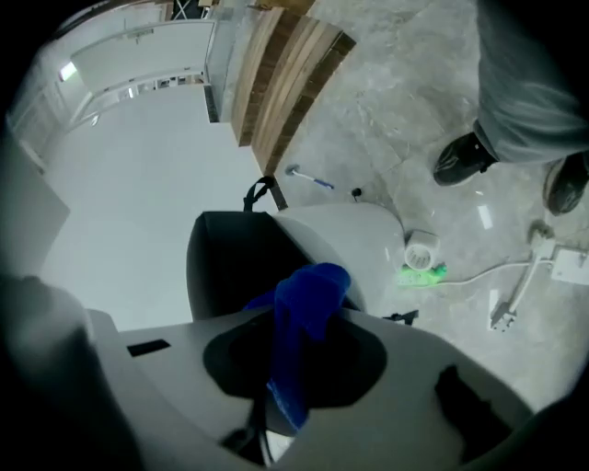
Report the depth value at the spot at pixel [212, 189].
87 cm

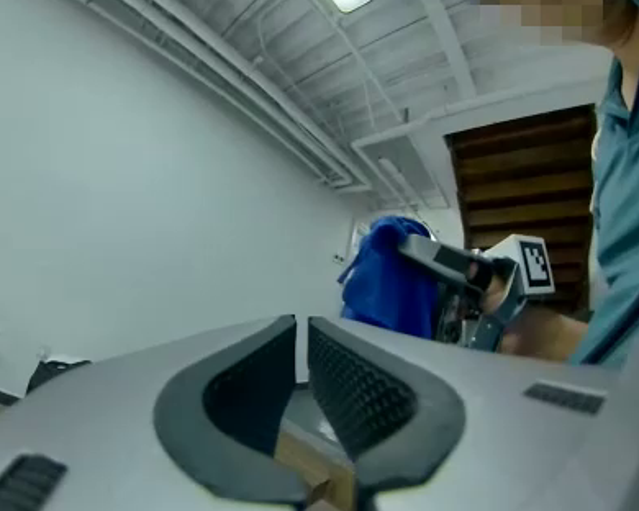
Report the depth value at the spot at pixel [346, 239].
314 cm

